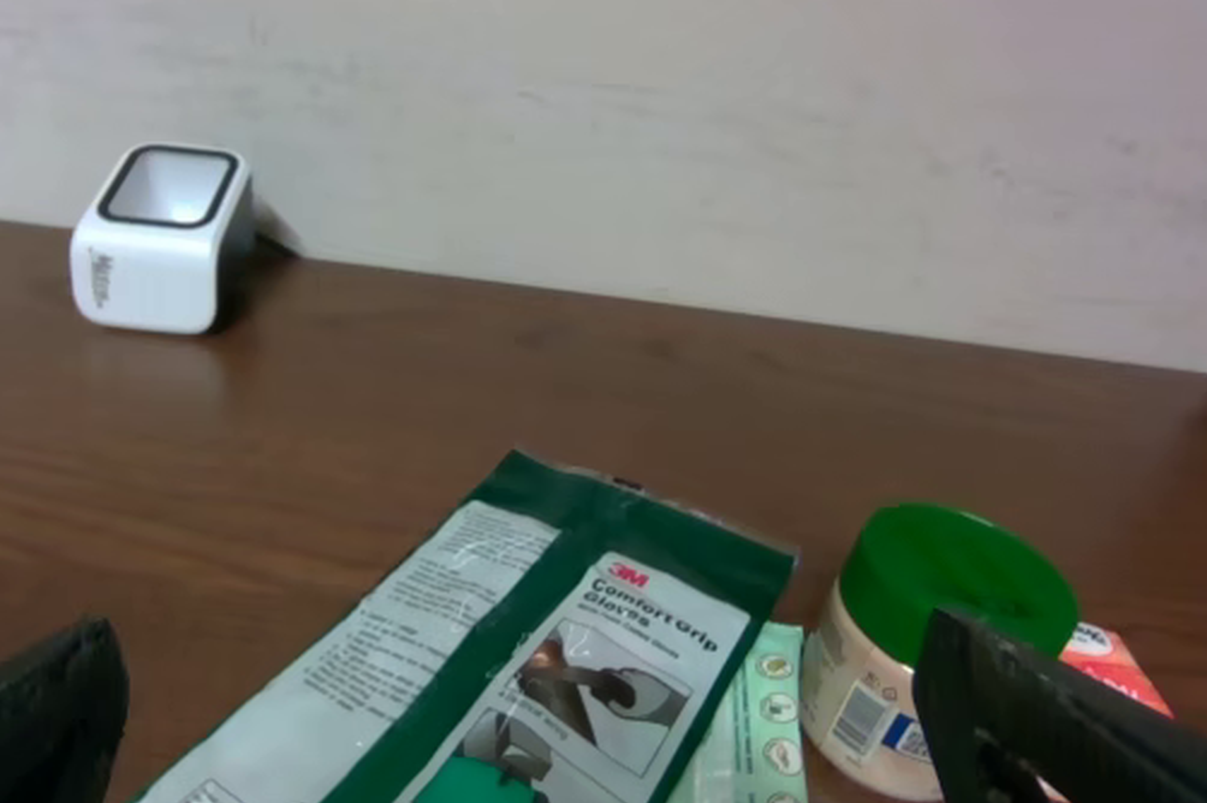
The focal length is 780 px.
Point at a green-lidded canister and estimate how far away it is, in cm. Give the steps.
Location: (934, 558)
Opposite edges: (841, 769), (1001, 529)
Size in pixels = sqrt((1001 - 841)^2 + (769 - 529)^2) = 288 px
Actual size: about 9.9 cm
Distance from the camera = focal length * actual size / size in pixels = 780 * 9.9 / 288 = 26.8 cm
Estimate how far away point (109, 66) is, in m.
0.56
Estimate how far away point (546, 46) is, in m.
0.53
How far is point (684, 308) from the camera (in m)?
0.62
